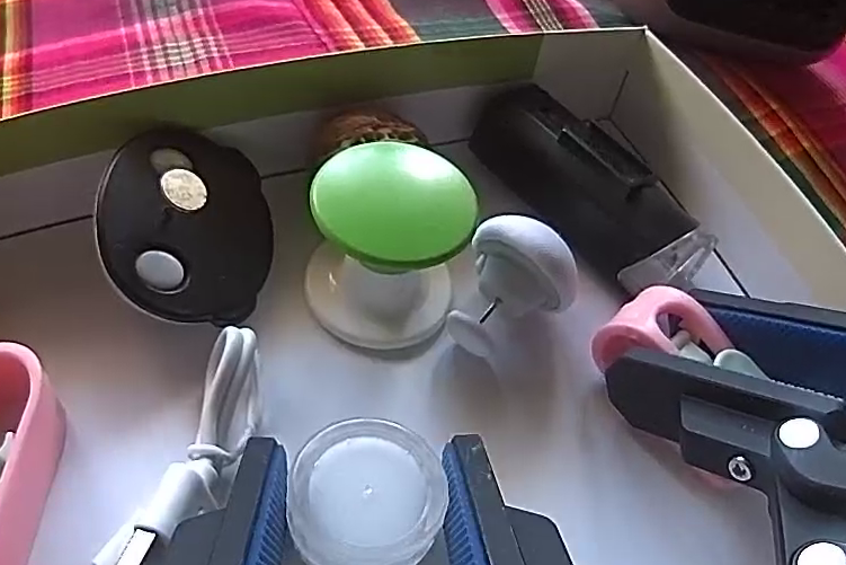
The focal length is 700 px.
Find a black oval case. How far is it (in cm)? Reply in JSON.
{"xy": [177, 193], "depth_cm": 13.6}
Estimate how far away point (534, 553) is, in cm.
8.8
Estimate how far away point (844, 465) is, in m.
0.084
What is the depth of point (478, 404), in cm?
14.3
